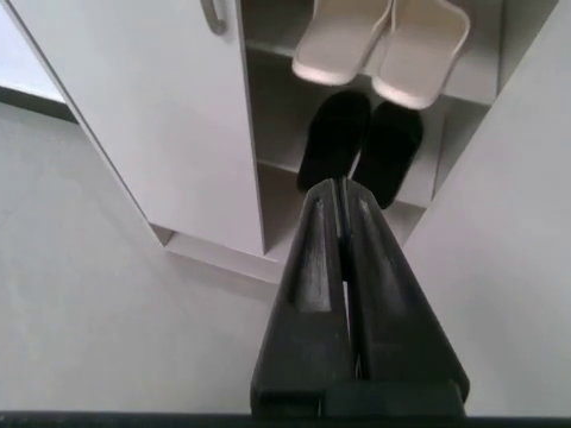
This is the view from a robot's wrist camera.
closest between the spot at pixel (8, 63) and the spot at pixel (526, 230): spot at pixel (526, 230)
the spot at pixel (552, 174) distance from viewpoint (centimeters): 33.5
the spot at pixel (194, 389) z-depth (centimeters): 89.6
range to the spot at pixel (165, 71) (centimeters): 48.0
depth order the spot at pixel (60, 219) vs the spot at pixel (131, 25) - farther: spot at pixel (60, 219)
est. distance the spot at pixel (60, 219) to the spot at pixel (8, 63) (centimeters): 45.1
